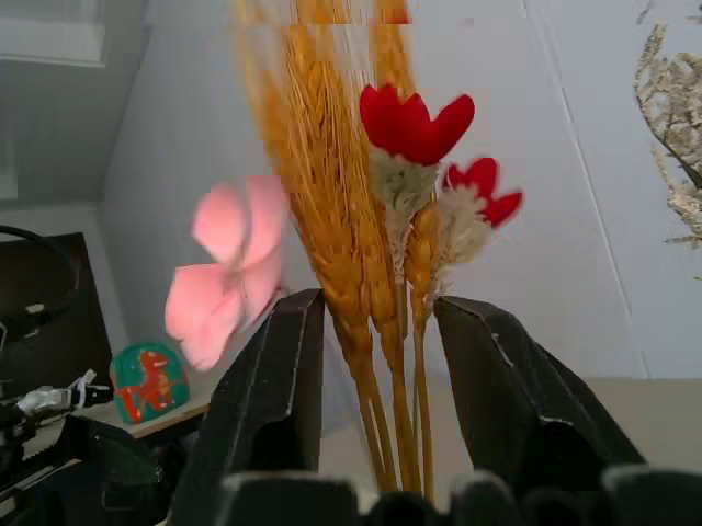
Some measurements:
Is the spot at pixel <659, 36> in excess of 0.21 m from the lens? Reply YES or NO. YES
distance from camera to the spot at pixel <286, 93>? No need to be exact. It's about 0.10 m away.
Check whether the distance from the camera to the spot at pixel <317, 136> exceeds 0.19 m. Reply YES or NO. NO
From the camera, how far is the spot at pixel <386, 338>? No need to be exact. About 0.11 m.
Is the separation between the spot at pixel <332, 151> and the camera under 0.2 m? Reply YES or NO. YES
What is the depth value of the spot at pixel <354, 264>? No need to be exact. Estimated at 0.10 m.
